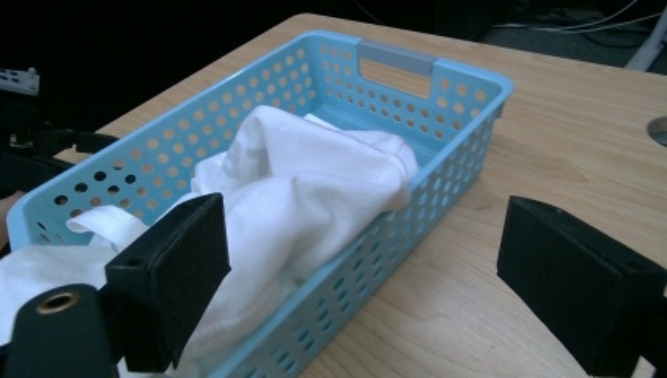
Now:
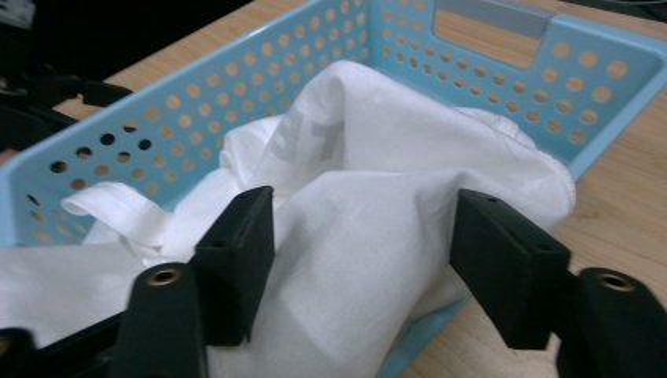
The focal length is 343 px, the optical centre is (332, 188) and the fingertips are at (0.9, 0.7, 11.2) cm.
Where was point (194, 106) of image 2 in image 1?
[170, 146]
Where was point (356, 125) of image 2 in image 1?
[272, 146]
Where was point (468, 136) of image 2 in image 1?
[341, 146]
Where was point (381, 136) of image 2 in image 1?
[289, 152]
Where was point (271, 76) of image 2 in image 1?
[232, 118]
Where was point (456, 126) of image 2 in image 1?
[333, 141]
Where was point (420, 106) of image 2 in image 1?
[310, 130]
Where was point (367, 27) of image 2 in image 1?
[311, 74]
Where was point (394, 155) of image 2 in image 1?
[300, 163]
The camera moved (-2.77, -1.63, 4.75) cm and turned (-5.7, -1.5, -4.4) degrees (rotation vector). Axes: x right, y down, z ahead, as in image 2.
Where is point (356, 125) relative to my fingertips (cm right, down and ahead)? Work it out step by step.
Match in image 1: (272, 146)
Lens distortion: small
Corrected for the turn = (272, 146) rotated by (5.7, 1.5, 4.4) degrees = (285, 107)
Shift in x = 285 - 356 = -71 px
Pixels from centre = 285 - 332 = -47 px
Depth = (focal length * move right - pixels from centre * move ahead) / shift = (343 * (-2.77) - (-47) * 4.75) / (-71) = (-950.11 - (-223.25)) / (-71) = -726.86 / (-71) = 10.2 cm
Right of the camera = (x - centre x) * depth / focal length = (356 - 332) * 10.2 / 343 = 0.7 cm
Down from the camera = (y - centre y) * depth / focal length = (125 - 188) * 10.2 / 343 = -1.9 cm
Offset = (right, down, depth) - fingertips = (0.7, -1.9, 10.2) - (0.9, 0.7, 11.2) = (-0.2, -2.6, -1.0) cm
Between the fingers? no
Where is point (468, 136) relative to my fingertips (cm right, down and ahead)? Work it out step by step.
Match in image 1: (341, 146)
Lens distortion: small
Corrected for the turn = (341, 146) rotated by (5.7, 1.5, 4.4) degrees = (355, 112)
Shift in x = 355 - 468 = -113 px
Pixels from centre = 355 - 332 = 23 px
Depth = (focal length * move right - pixels from centre * move ahead) / shift = (343 * (-2.77) - 23 * 4.75) / (-113) = (-950.11 - 109.25) / (-113) = -1059.36 / (-113) = 9.4 cm
Right of the camera = (x - centre x) * depth / focal length = (468 - 332) * 9.4 / 343 = 3.7 cm
Down from the camera = (y - centre y) * depth / focal length = (136 - 188) * 9.4 / 343 = -1.4 cm
Offset = (right, down, depth) - fingertips = (3.7, -1.4, 9.4) - (0.9, 0.7, 11.2) = (2.8, -2.1, -1.8) cm
Between the fingers? no
